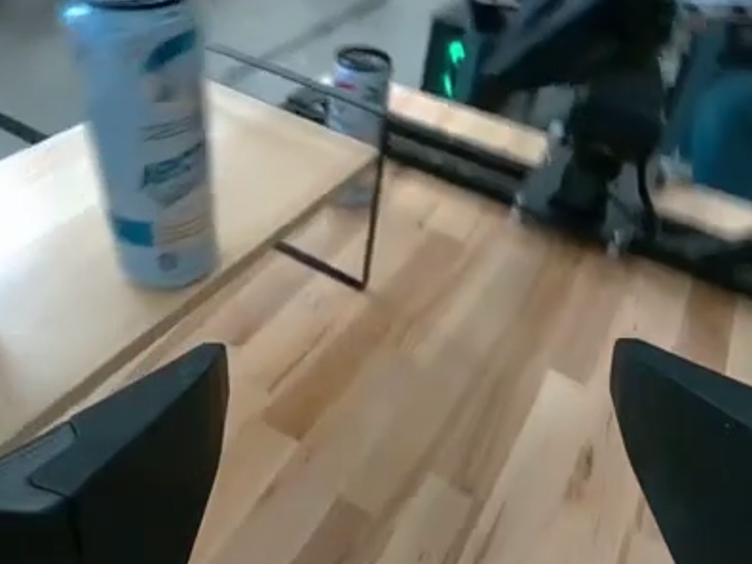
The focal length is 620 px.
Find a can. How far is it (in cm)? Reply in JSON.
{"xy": [126, 12], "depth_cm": 25.0}
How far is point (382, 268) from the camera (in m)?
0.599
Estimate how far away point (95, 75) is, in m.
0.264
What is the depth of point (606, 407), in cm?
49.5
